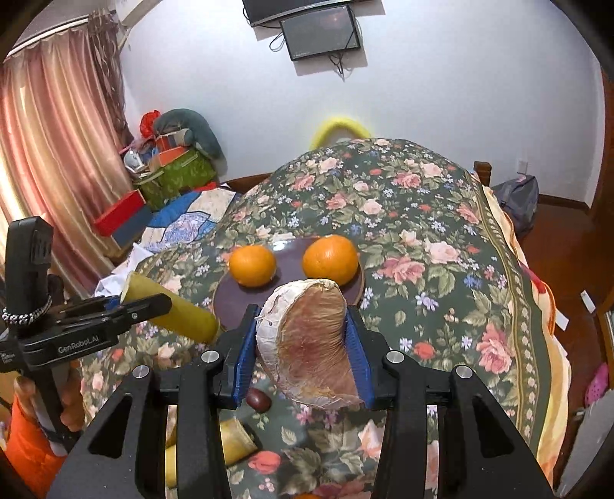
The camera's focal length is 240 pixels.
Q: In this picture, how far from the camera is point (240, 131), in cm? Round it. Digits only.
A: 146
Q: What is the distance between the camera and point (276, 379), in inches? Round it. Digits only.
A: 4
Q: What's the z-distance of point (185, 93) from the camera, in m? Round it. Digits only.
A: 1.31
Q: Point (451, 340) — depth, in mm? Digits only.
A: 202
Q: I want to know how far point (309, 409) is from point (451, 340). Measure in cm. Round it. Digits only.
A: 16
